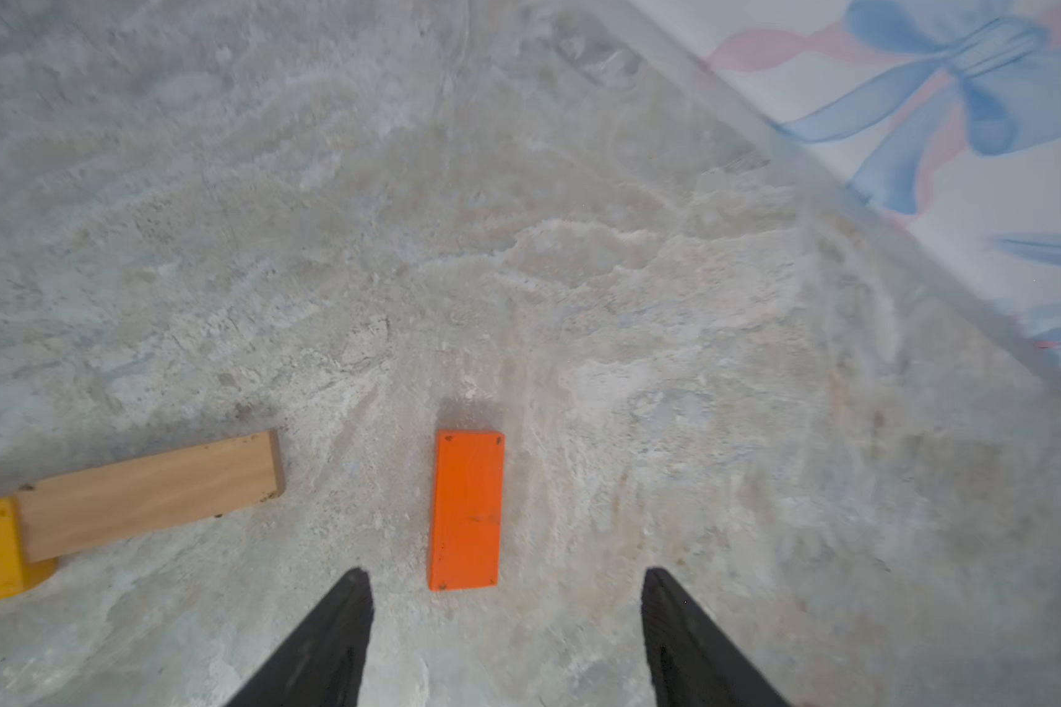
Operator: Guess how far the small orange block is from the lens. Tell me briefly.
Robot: About 6.8 in from the camera.
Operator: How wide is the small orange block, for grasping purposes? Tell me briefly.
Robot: About 1.1 in across.
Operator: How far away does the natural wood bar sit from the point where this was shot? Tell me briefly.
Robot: That's 5.6 in.
